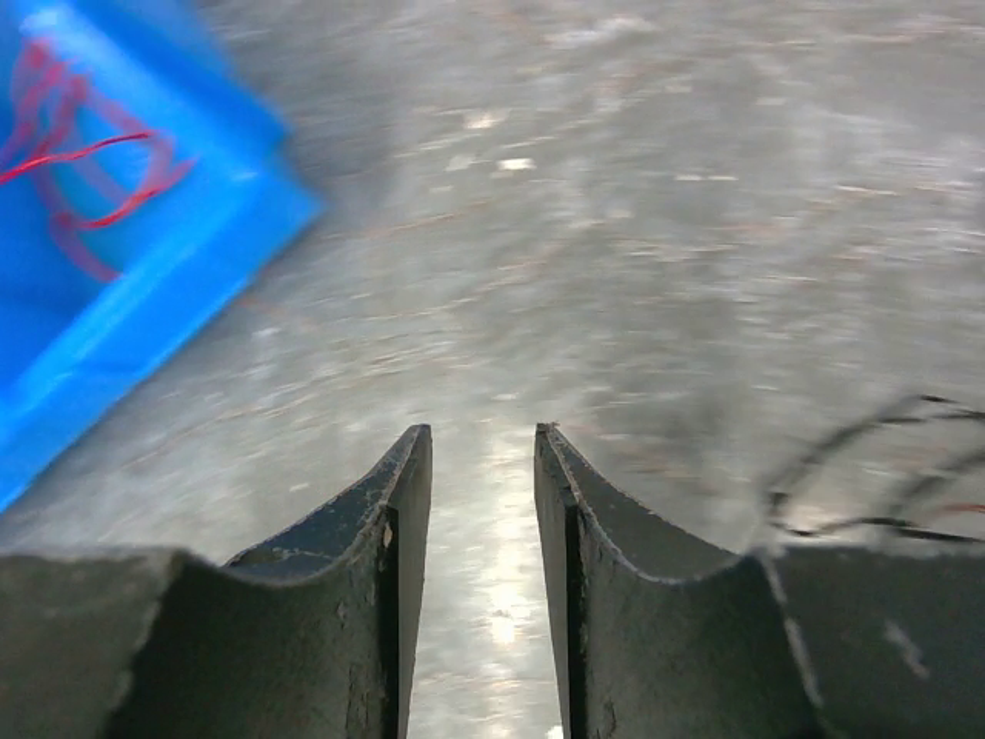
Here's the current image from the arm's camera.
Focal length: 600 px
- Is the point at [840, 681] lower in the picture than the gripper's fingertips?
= yes
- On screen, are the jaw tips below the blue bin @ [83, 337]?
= yes
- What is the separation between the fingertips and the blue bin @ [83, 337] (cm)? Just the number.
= 17
